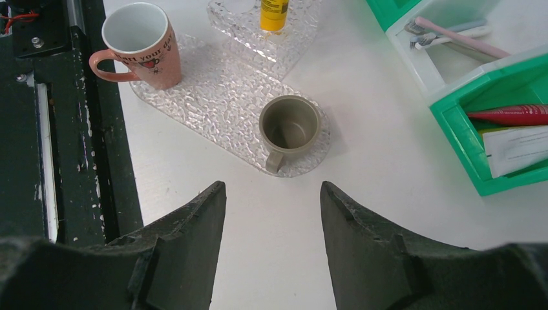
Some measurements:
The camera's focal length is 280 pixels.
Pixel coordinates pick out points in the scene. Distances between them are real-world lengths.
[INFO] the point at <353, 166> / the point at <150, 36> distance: 28.4 centimeters
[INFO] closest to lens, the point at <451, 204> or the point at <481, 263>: the point at <481, 263>
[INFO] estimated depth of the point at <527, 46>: 37.3 centimeters
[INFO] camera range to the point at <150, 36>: 32.2 centimeters
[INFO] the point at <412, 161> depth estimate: 34.0 centimeters
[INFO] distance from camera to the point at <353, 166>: 33.7 centimeters
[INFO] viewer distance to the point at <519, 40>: 37.9 centimeters
